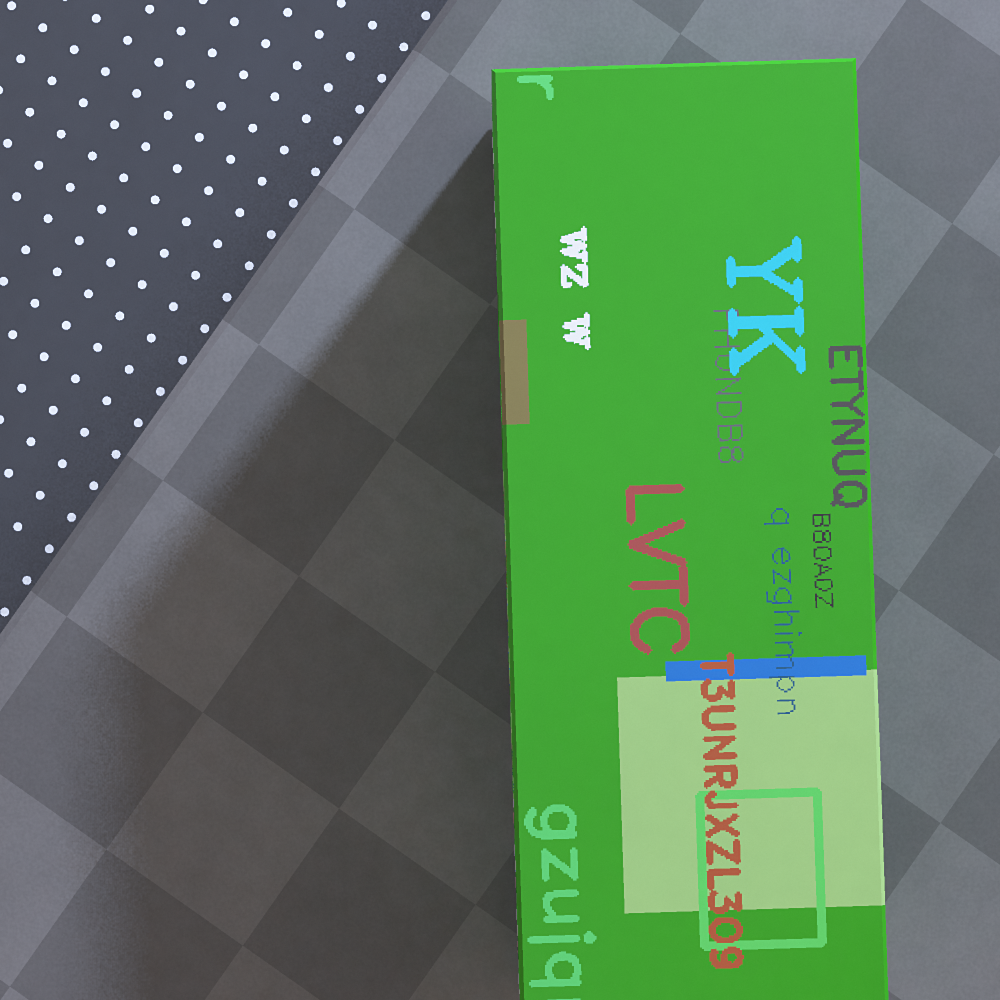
**Question:** How far would I have to move to get from the box near [688, 532] to point [539, 999] in a straight line?
(A) 171 mm (B) 95 mm
**Answer:** (B)

**Question:** Need depth of the box near [688, 532] from the camera.
(A) 575 mm (B) 245 mm (C) 376 mm (D) 880 mm
**Answer:** (A)

**Question:** What's the z-distance of point [930, 366] from the camera?
(A) 646 mm (B) 350 mm
**Answer:** (A)

**Question:** How far away does point [626, 89] sit from the point where this was shot?
(A) 1266 mm (B) 578 mm (C) 2776 mm (D) 264 mm
**Answer:** (B)

**Question:** Can you tell how far point [659, 868] is from the camera?
(A) 573 mm (B) 87 mm (C) 306 mm (D) 164 mm
**Answer:** (A)

